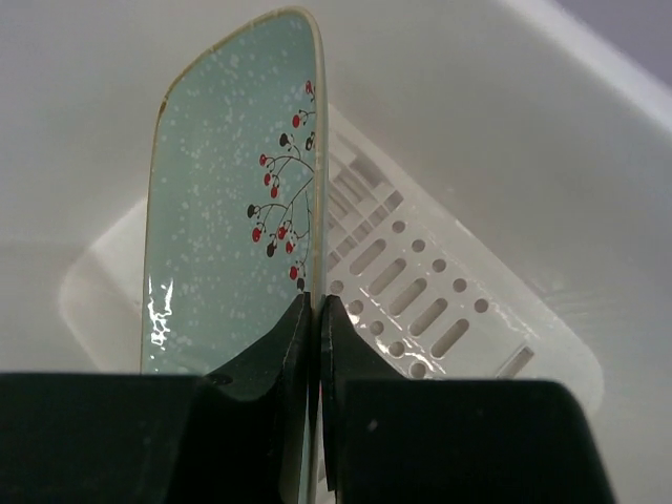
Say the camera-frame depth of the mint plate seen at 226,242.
Roughly 19.8 centimetres

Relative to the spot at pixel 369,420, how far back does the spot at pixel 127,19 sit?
Roughly 15.9 centimetres

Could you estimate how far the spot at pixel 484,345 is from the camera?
Roughly 26.5 centimetres

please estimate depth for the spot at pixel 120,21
Roughly 19.0 centimetres

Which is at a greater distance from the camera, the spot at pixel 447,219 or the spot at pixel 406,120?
The spot at pixel 447,219

